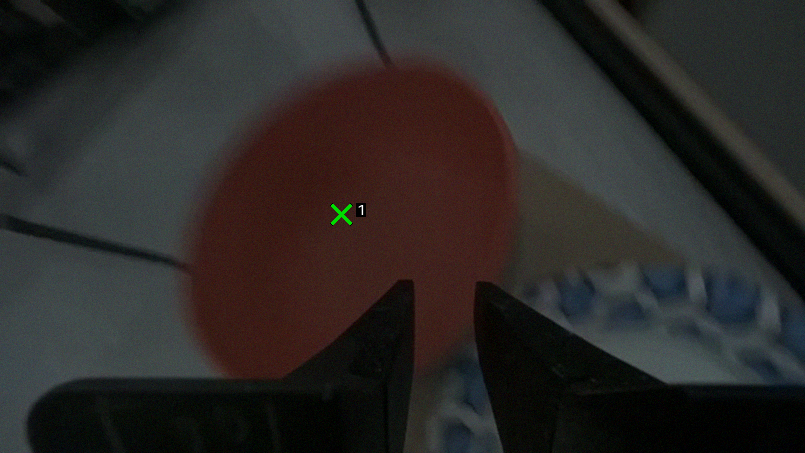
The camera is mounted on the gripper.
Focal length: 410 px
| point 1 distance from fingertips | 15.9 centimeters |
